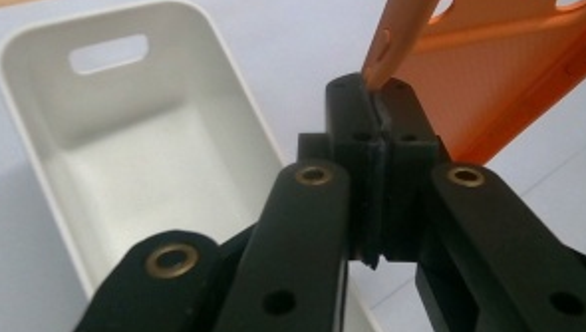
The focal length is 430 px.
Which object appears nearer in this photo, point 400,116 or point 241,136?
point 400,116

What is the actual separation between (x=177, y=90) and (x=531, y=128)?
0.305m

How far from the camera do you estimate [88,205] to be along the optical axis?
0.266m

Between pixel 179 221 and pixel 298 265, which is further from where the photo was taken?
pixel 179 221

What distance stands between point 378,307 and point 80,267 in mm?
185

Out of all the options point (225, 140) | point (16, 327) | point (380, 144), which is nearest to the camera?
point (380, 144)

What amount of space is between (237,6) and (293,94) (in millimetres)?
89

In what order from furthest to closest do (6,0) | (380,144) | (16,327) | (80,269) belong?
(6,0)
(16,327)
(80,269)
(380,144)

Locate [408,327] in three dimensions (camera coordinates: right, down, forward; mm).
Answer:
(77, 106, 282)

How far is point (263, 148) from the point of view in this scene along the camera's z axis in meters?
0.220

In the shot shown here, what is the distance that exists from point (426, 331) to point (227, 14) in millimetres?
277

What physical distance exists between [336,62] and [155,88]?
14.6cm

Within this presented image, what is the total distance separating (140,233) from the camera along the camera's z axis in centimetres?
26.7

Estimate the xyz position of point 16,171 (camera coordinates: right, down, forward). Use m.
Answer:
(-0.161, 0.003, 0.268)

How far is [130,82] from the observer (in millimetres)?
267

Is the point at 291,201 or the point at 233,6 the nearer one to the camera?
the point at 291,201

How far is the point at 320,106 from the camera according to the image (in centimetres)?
33.1

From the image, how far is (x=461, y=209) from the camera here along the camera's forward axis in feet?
0.223

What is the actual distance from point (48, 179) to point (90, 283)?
0.153ft

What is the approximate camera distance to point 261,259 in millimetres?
62

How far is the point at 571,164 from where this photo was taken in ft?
1.206

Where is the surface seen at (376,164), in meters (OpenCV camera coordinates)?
(0.018, 0.000, 0.088)

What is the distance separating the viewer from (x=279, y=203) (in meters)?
0.074
